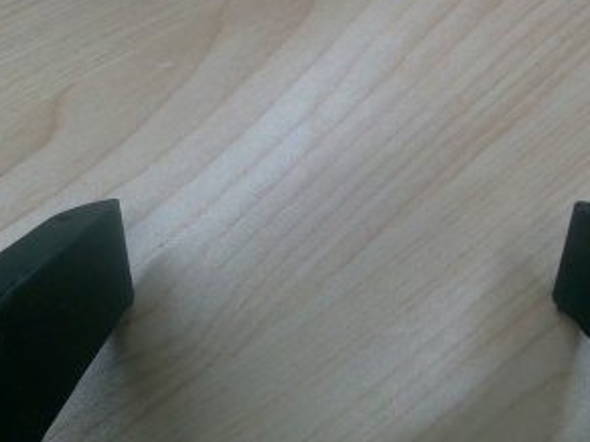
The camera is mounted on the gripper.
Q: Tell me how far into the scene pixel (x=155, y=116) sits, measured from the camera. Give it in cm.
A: ~12.6 centimeters
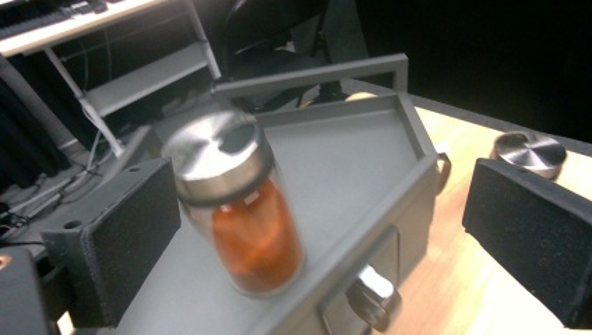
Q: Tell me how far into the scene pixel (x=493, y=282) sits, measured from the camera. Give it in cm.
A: ~25.9 centimeters
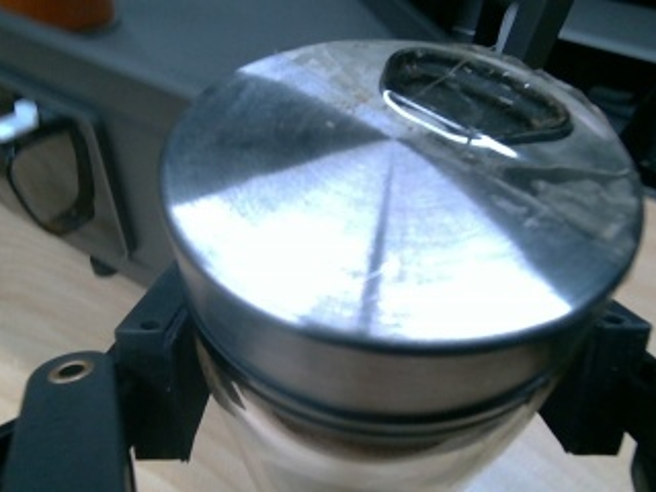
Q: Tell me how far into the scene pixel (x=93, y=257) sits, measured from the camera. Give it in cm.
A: ~23.6 centimeters
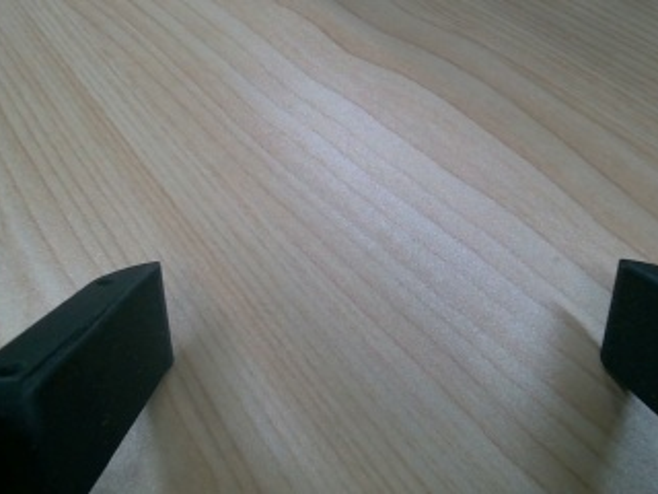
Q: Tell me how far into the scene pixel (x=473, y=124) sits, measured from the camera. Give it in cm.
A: ~13.7 centimeters
